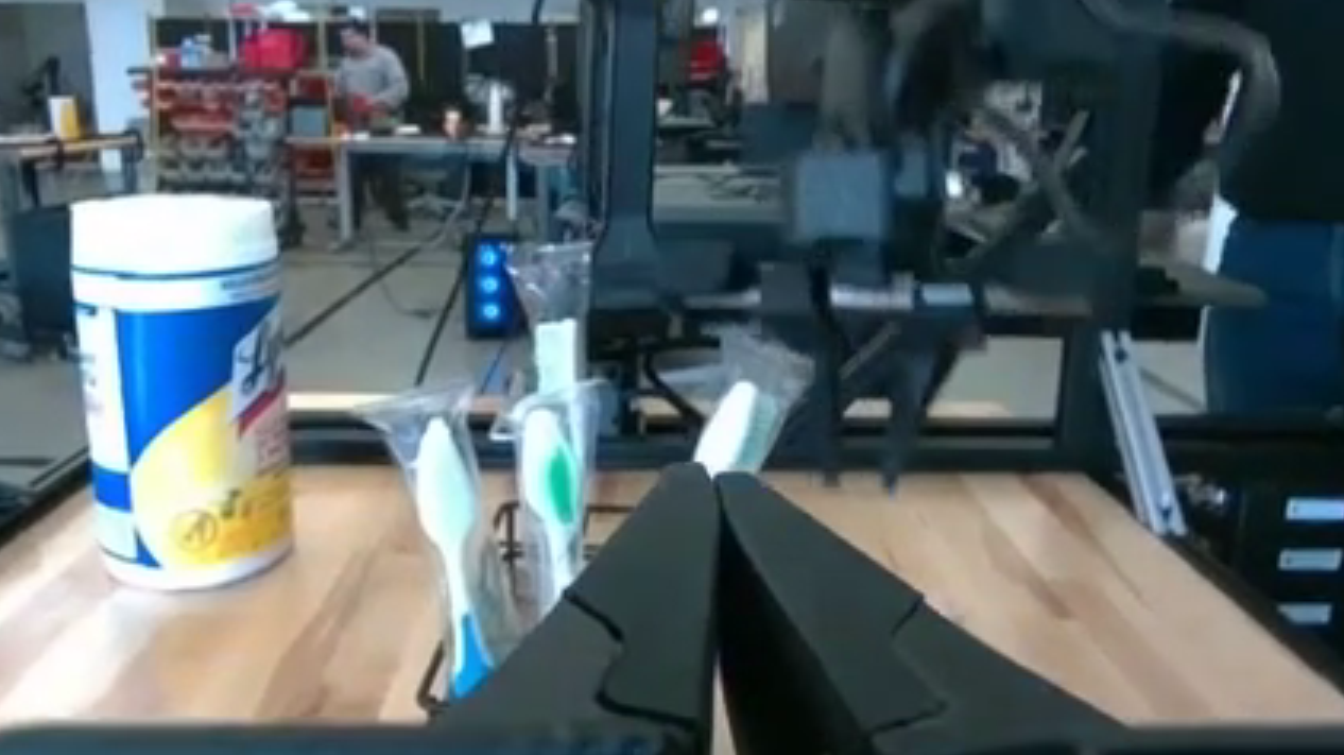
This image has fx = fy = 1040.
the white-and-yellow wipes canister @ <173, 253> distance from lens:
20.1in.
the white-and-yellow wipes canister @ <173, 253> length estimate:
8.1in.
